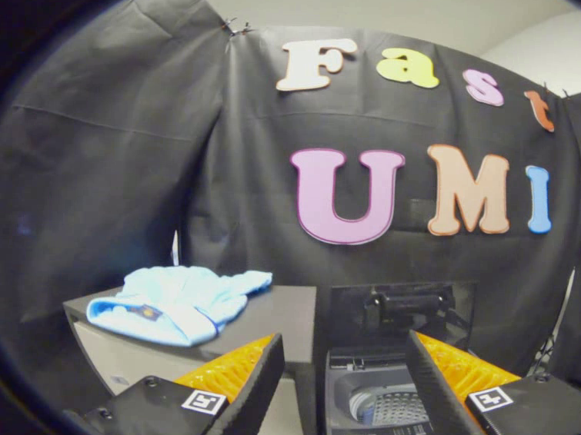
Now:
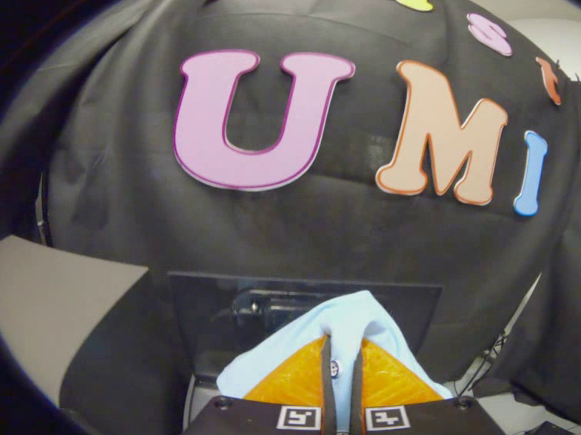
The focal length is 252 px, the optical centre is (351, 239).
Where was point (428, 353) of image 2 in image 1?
[487, 353]
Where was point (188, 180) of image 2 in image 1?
[312, 240]
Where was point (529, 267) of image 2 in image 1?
[556, 273]
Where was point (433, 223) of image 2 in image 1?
[470, 250]
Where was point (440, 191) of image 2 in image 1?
[470, 229]
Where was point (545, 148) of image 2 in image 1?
[547, 175]
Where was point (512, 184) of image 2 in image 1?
[524, 211]
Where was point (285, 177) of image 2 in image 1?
[374, 234]
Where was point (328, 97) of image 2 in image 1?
[393, 181]
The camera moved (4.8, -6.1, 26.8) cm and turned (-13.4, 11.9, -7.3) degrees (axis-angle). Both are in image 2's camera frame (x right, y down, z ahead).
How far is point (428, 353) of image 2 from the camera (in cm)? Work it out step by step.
Match in image 1: (487, 353)
Lens distortion: too large to triangulate
Depth ≈ 69.5 cm
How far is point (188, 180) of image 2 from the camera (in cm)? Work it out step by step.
Match in image 1: (312, 240)
Lens distortion: too large to triangulate
Depth ≈ 36.2 cm
